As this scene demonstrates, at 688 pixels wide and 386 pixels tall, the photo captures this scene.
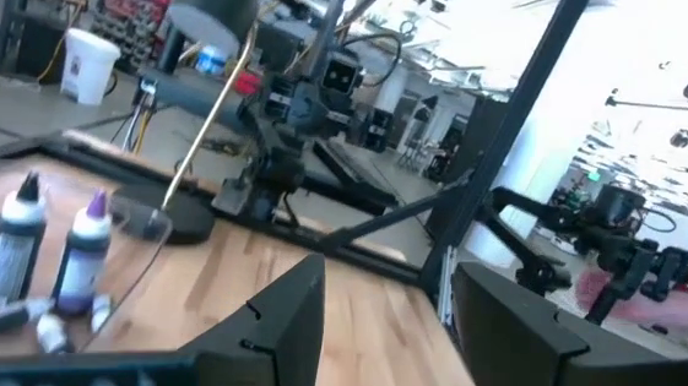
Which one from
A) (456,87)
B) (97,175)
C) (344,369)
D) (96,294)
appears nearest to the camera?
(96,294)

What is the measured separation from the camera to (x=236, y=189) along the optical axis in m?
0.721

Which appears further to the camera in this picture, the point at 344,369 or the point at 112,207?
the point at 112,207

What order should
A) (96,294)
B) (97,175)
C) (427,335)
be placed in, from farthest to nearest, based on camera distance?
(97,175) > (427,335) > (96,294)

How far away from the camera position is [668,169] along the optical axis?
362.7cm

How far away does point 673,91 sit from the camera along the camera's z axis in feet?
11.521

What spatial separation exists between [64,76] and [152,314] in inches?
143.12

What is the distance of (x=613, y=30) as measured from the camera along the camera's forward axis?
136.54 inches

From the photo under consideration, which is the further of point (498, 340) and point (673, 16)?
point (673, 16)

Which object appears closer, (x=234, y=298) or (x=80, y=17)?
(x=234, y=298)

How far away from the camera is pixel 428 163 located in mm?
4243

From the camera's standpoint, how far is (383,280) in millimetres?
739

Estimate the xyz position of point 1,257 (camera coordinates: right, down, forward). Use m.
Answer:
(-0.286, 0.055, 0.337)

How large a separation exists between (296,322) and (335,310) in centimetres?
52.1

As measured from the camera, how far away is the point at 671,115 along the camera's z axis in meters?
3.522

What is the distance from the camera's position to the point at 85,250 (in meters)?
0.354

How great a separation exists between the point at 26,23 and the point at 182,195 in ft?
11.716

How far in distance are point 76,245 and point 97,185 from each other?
31.6 centimetres

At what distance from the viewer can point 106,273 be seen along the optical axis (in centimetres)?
44.2

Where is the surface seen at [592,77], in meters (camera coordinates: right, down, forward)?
(2.245, -1.039, 3.511)

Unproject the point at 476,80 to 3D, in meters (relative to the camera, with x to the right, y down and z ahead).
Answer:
(1.519, -1.291, 4.531)

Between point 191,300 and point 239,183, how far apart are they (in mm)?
293

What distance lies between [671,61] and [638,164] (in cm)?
94.4
